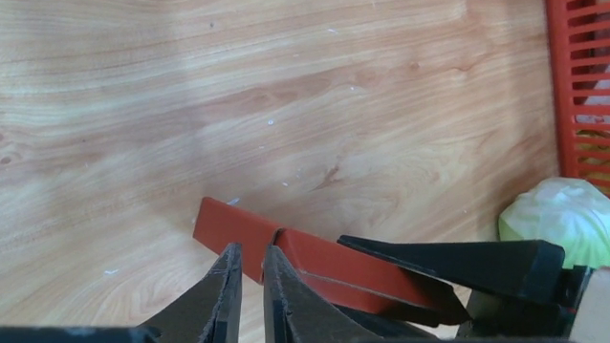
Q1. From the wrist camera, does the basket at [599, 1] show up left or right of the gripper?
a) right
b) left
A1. a

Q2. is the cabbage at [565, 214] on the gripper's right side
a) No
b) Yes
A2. b

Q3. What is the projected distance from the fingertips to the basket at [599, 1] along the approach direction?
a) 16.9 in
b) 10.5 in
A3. b

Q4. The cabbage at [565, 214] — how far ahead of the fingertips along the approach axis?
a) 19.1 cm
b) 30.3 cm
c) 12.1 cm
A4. c

